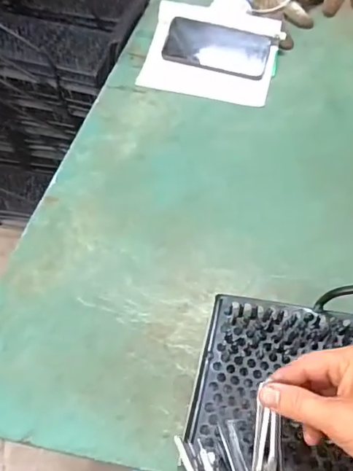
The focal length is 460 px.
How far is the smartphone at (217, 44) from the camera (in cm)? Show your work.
Edges: (166, 36), (267, 59)
Actual size across the line of sight ≈ 16.5 cm
Apparent size = √((267 - 166)² + (59 - 36)²) = 104 px
Distance = focal length · actual size / apparent size = 460 · 16.5 / 104 = 73.0 cm
